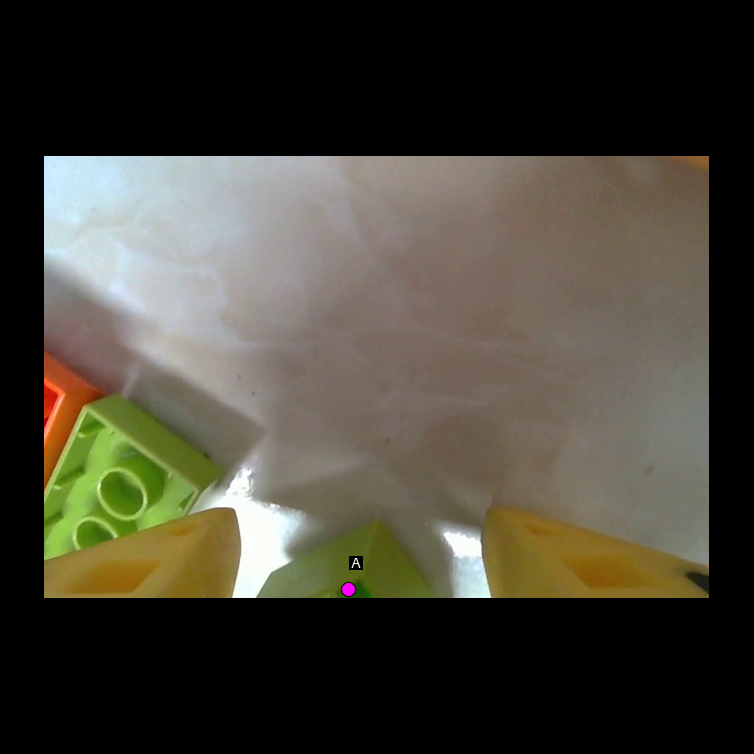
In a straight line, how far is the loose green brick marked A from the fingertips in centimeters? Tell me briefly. 1.4 cm.
